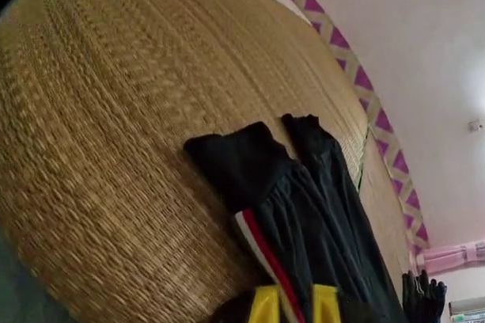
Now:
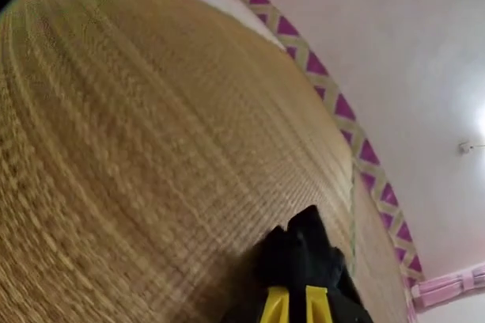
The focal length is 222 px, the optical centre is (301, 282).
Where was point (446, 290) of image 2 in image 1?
[450, 258]
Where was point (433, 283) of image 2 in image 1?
[437, 251]
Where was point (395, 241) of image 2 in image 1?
[404, 207]
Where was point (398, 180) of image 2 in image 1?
[410, 149]
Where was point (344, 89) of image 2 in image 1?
[364, 62]
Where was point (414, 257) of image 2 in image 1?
[421, 225]
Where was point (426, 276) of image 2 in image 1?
[432, 245]
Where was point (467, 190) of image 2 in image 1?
[475, 166]
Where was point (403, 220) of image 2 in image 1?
[413, 188]
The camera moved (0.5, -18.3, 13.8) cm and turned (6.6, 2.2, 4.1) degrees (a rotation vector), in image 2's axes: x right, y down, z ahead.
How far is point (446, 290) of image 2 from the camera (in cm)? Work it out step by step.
Match in image 1: (450, 258)
Lens distortion: too large to triangulate
Depth by eye ~ 186.5 cm
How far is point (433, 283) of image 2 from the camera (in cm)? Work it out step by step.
Match in image 1: (437, 251)
Lens distortion: too large to triangulate
Depth by eye ~ 198.2 cm
